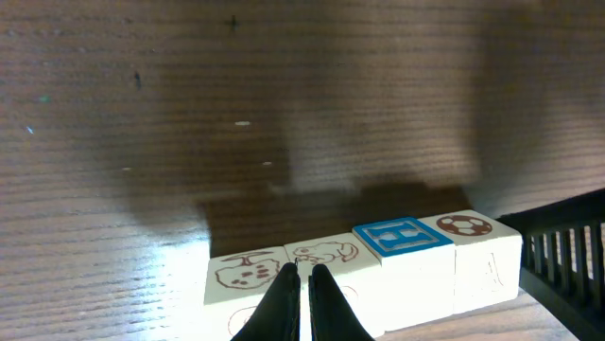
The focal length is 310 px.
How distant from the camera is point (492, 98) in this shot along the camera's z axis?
0.139 metres

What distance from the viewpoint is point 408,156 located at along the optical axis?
5.31 inches

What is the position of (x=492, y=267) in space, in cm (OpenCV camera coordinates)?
(7.2, 3.7, 11.7)

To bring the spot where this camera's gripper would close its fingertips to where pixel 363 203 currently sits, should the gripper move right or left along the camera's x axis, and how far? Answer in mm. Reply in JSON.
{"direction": "right", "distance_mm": 26}

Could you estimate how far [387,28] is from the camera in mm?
122

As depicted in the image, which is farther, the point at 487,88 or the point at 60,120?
the point at 487,88

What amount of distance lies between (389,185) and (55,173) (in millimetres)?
127

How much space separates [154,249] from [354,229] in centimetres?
8.0

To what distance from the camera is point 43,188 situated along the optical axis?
0.104 meters

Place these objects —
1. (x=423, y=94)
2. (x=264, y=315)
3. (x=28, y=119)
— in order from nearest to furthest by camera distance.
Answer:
(x=264, y=315) → (x=28, y=119) → (x=423, y=94)

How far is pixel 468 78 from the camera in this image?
5.29 inches

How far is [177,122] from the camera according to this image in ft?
0.361

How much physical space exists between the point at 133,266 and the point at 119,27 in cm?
8.5

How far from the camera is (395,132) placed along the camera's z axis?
13.1cm

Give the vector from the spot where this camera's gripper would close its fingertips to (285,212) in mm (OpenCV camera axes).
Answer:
(-7, -17, 31)

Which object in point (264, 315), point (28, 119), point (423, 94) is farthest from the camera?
point (423, 94)

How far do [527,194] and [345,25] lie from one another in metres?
0.125

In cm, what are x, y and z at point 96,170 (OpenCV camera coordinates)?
(-7.3, 0.0, 10.7)

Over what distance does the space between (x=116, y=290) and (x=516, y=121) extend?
18.8 centimetres

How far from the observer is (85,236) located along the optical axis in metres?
0.110

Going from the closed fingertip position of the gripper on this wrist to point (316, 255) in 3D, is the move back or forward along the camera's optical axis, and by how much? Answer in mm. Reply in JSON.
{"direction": "forward", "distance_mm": 21}

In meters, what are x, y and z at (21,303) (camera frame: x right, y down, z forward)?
(-0.102, 0.048, 0.110)

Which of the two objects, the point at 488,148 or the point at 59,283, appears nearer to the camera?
the point at 59,283

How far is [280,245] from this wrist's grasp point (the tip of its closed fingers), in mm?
35

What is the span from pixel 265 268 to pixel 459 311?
0.251 ft

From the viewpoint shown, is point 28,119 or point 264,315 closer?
point 264,315

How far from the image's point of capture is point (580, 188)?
0.163 metres
